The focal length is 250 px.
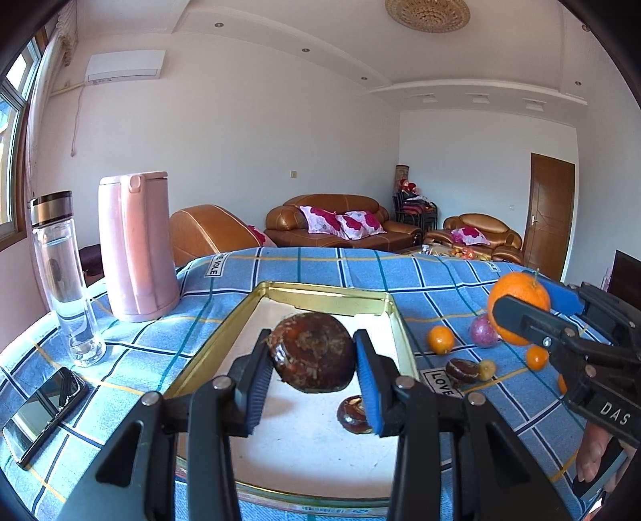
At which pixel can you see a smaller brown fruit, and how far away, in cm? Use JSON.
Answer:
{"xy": [352, 415], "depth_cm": 16.9}

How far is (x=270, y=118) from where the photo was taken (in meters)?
2.360

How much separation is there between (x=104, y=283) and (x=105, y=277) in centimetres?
12.0

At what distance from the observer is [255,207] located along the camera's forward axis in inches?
102.74

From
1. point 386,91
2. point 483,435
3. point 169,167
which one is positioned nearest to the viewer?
point 483,435

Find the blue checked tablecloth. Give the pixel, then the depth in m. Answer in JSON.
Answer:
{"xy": [321, 264], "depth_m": 0.450}

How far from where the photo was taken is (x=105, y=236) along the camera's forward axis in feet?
0.844

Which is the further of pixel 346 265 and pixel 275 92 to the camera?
pixel 275 92

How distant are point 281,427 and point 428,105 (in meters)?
4.916

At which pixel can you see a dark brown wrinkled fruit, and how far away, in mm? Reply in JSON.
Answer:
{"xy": [312, 350], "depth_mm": 97}

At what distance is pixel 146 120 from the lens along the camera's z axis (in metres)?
1.517

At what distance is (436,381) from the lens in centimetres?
23.0

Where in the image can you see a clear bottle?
[66,276]

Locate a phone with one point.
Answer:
(42,412)

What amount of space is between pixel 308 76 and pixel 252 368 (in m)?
3.533

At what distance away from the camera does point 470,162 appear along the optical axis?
321.4cm

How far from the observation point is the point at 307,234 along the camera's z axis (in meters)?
2.399

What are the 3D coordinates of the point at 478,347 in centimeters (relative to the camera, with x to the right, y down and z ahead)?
(23.6, 10.5, 28.2)

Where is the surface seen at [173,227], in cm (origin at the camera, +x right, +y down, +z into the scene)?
(-94.8, -31.9, 144.7)

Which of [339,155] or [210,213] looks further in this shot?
[339,155]

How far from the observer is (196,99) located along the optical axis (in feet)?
5.741

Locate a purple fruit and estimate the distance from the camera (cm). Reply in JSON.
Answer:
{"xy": [482, 331], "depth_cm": 26.9}

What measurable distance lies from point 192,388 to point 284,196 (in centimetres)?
283.9
